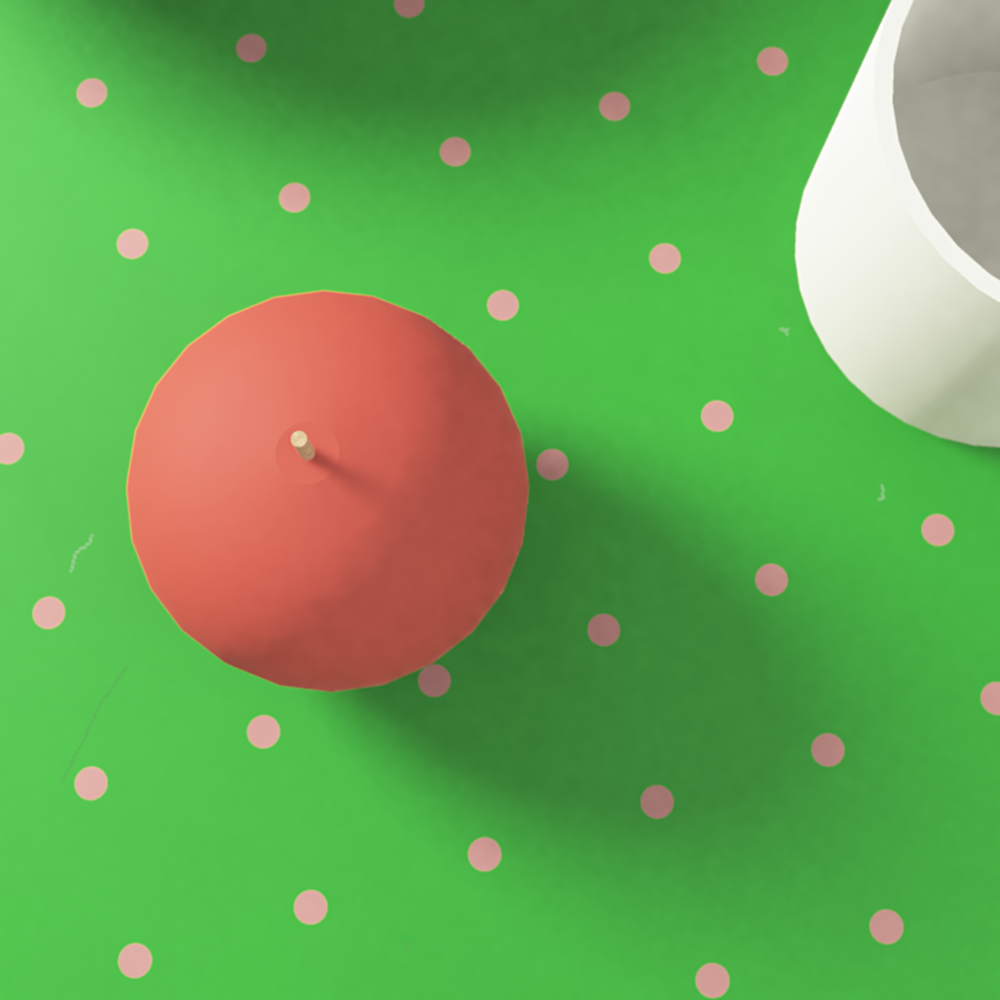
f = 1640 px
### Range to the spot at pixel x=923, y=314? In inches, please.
11.1 inches

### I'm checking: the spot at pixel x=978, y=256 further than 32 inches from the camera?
no

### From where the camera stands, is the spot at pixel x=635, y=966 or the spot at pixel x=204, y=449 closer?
the spot at pixel x=204, y=449

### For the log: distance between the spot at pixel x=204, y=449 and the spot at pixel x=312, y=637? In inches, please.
1.4 inches

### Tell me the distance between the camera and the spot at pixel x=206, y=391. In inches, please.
10.7 inches

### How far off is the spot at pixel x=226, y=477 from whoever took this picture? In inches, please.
10.5 inches

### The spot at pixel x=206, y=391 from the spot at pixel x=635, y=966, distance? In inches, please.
5.4 inches

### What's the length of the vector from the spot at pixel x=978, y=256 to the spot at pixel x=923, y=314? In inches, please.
2.4 inches

